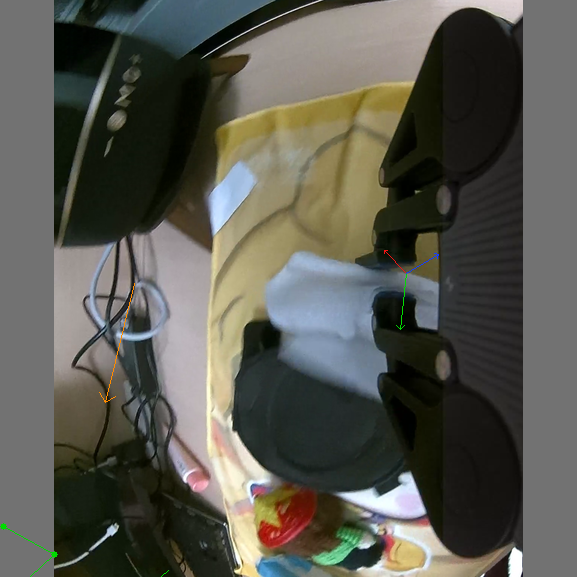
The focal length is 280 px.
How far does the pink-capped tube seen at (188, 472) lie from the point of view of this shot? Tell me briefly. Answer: Around 30.2 cm.
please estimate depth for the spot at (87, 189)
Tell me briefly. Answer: Maybe 14.1 cm.
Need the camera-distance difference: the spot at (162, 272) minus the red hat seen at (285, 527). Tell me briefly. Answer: About 17.4 cm.
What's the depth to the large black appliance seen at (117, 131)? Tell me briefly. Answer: It's roughly 13.2 cm from the lens.
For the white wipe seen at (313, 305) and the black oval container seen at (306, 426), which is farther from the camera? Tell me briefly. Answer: Looks like the black oval container.
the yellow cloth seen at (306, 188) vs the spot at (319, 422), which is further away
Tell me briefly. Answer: The yellow cloth seen at (306, 188) is deeper.
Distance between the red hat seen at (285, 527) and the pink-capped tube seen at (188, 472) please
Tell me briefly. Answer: 20.9 cm or so.
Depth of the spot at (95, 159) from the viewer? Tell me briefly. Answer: 13.2 cm, roughly.
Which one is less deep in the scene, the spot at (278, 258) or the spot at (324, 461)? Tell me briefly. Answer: That would be the spot at (324, 461).
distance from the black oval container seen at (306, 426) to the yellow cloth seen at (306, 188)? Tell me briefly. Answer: I get 16.1 cm.
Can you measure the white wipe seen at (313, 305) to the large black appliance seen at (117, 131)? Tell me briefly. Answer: It's about 15.9 cm.
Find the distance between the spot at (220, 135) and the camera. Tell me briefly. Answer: The depth is 22.9 cm.
